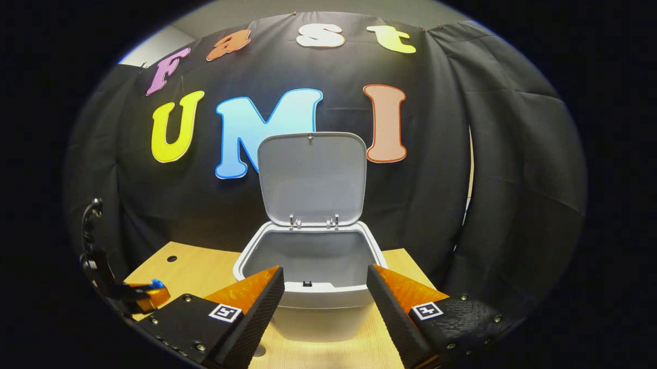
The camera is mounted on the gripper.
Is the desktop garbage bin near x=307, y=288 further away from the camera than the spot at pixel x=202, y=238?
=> No.
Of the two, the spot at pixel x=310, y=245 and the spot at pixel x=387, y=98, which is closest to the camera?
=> The spot at pixel x=310, y=245.
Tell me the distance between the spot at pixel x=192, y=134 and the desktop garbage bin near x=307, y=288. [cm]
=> 63.2 centimetres.
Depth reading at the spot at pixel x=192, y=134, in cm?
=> 45.1 centimetres.
